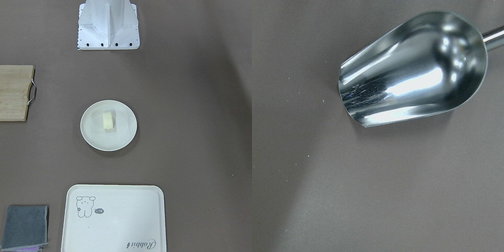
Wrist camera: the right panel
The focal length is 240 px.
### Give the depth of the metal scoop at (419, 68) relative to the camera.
10.0 in

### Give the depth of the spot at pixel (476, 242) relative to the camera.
11.4 in

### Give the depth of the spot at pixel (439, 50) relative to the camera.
9.9 in

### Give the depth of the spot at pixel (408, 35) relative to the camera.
9.7 in

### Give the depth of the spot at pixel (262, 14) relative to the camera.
9.9 in

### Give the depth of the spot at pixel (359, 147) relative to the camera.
10.6 in

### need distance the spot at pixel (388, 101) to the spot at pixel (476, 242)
7.7 in

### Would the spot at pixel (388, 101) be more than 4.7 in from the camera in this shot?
yep

